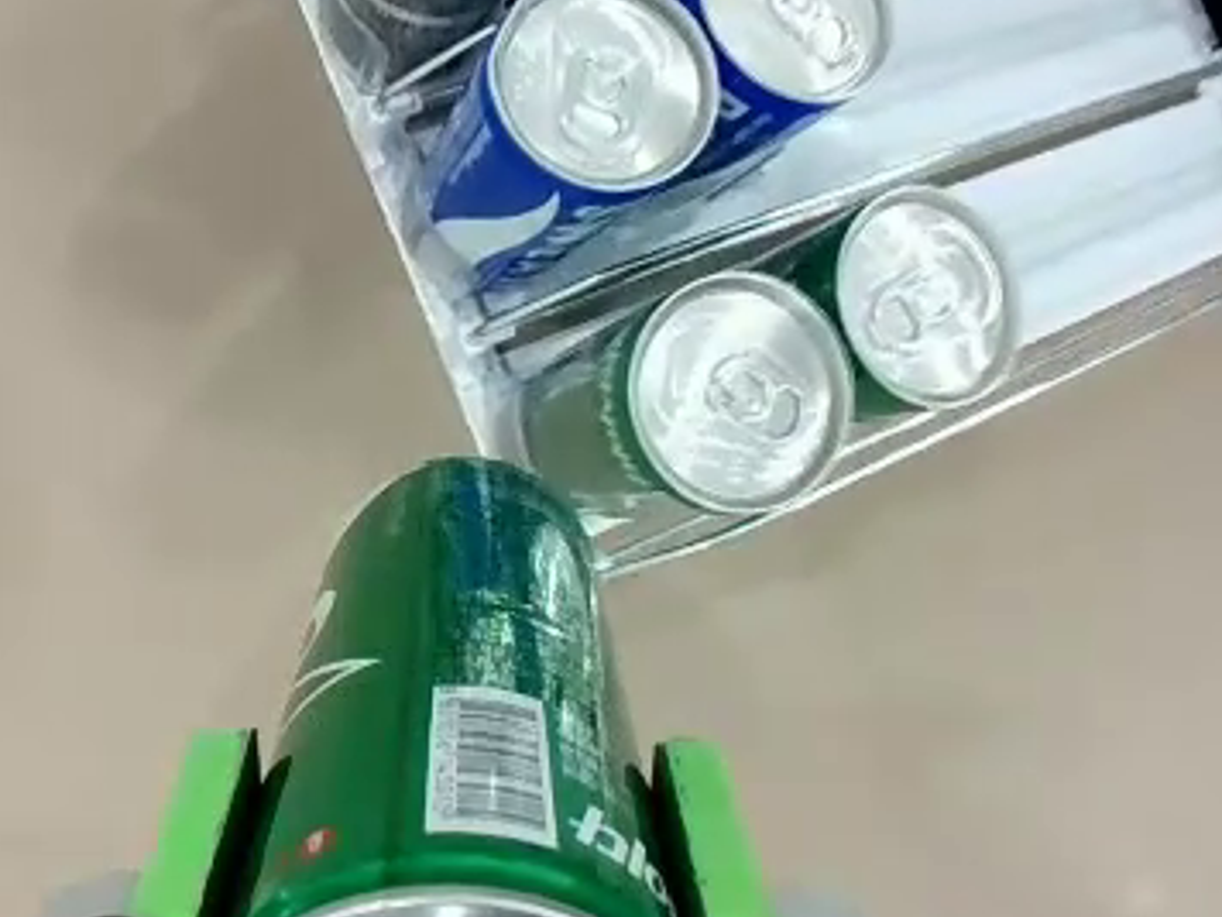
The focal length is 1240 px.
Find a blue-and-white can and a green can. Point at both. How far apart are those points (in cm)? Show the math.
Blue-and-white can: at (581, 118), depth ~ 25.8 cm
Green can: at (907, 279), depth ~ 26.8 cm
Offset in the image plane ~ 8.4 cm
Depth offset = 26.8 - 25.8 = 1.0 cm
Straight-line distance = sqrt(offset in the image plane**2 + depth offset**2) = sqrt(8.4**2 + 1.0**2) = 8.5 cm
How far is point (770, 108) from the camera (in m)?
0.271
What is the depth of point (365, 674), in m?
0.137
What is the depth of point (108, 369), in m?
0.378
